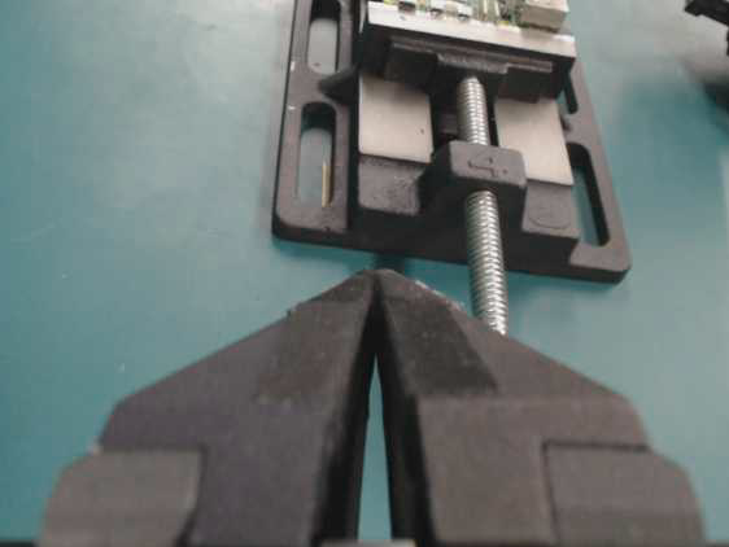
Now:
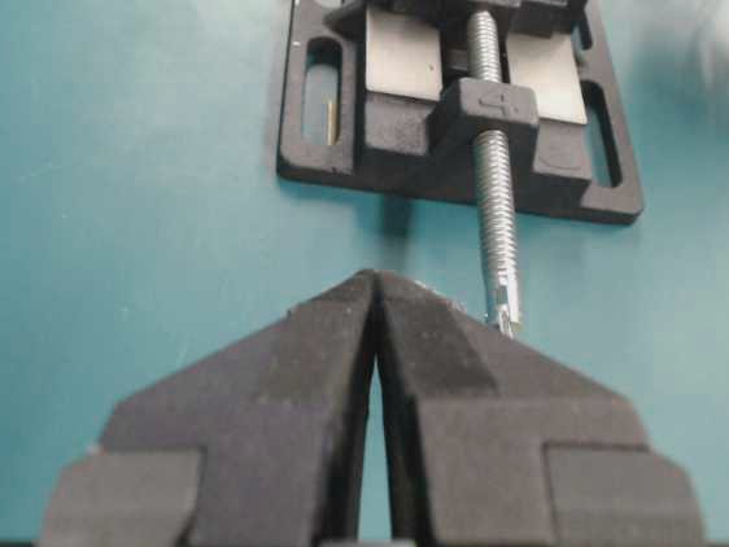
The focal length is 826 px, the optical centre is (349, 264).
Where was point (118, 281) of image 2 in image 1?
[116, 340]
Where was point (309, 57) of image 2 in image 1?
[304, 121]
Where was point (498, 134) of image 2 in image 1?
[488, 194]
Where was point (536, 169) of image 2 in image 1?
[525, 228]
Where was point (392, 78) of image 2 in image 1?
[384, 141]
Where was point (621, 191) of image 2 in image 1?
[609, 249]
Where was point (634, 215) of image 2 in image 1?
[622, 273]
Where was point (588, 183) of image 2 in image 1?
[576, 241]
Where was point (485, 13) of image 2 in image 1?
[474, 79]
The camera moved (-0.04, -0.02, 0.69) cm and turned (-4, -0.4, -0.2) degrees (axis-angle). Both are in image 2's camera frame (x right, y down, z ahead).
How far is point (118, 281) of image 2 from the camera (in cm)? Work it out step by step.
Match in image 1: (116, 340)
Lens distortion: small
With the camera's turn undone = (116, 340) rotated by (4, 0.4, 0.2) degrees = (123, 281)
Disparity in x = 123 - 118 = 5 px, too small to triangulate
Depth ~ 30.6 cm
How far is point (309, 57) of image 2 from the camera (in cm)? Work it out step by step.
Match in image 1: (304, 121)
Lens distortion: small
With the camera's turn undone = (304, 121) rotated by (4, 0.4, 0.2) degrees = (310, 61)
Disparity in y = 61 - 57 = 4 px, too small to triangulate
Depth ~ 39.7 cm
